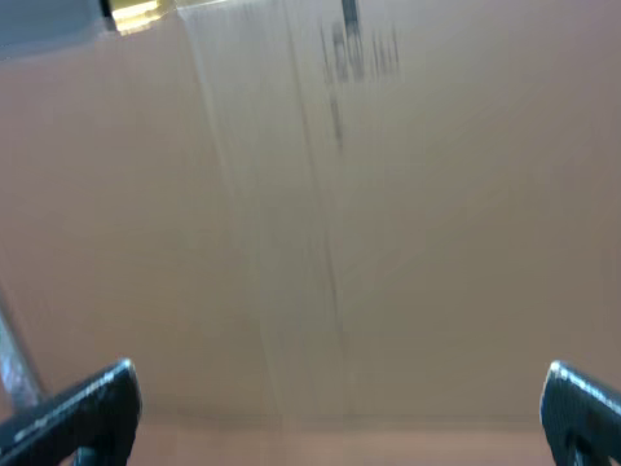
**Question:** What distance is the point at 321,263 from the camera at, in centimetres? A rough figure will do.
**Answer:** 71 cm.

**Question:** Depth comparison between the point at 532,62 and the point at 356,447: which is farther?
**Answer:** The point at 356,447.

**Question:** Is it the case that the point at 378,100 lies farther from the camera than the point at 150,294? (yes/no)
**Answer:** No.

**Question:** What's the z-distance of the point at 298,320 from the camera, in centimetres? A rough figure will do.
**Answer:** 76 cm.

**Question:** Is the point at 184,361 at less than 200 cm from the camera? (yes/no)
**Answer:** Yes.

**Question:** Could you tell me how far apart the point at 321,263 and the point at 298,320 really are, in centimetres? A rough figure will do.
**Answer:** 12 cm.

